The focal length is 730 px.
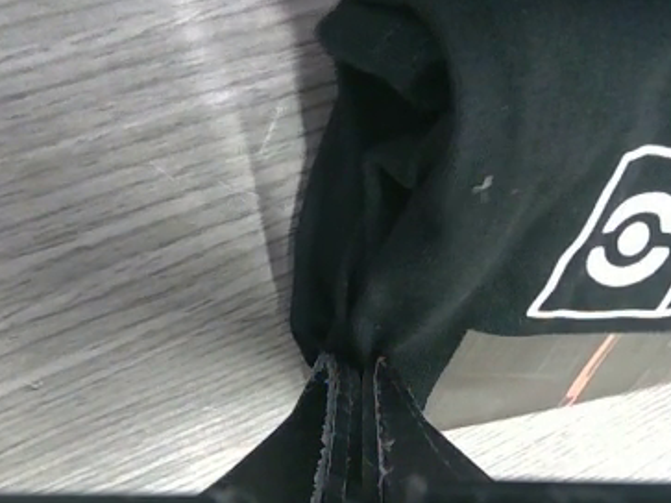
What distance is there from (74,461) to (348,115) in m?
0.082

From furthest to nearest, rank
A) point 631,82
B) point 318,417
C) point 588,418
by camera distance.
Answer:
point 588,418, point 631,82, point 318,417

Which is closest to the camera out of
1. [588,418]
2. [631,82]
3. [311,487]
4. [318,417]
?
[311,487]

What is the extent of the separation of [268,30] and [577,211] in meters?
0.064

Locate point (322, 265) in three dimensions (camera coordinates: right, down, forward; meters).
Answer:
(-0.002, 0.003, 0.138)

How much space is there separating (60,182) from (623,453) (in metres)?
0.187

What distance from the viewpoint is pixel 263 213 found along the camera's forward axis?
0.133m

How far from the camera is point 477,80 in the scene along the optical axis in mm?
113

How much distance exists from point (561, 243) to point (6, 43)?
0.098 metres

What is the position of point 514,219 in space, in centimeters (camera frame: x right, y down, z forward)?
(3.2, -0.6, 12.7)

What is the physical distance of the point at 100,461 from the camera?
14.1 centimetres

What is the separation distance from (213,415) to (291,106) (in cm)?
6.4

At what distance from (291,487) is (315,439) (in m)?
0.017

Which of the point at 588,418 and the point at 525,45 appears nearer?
the point at 525,45

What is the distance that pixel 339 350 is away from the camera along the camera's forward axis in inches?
5.43

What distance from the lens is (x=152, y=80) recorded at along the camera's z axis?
11.5 centimetres

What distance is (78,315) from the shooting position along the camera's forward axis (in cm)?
12.6

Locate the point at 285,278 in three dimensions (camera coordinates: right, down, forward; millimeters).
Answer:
(-9, 5, 141)

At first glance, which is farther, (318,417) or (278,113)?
(278,113)

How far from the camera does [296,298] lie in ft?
0.466

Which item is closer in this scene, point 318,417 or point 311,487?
point 311,487

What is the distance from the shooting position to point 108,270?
125 millimetres

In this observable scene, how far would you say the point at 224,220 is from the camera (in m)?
0.130
